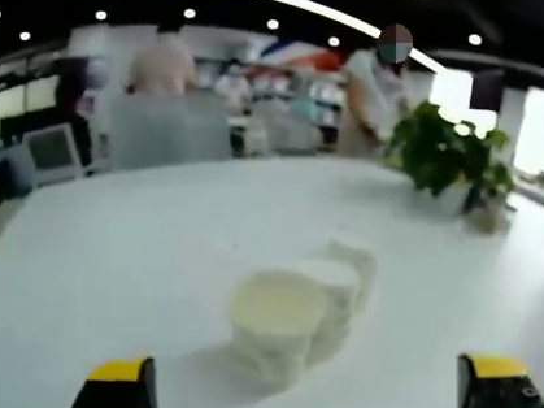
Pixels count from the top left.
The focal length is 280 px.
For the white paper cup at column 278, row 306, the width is 6 cm.
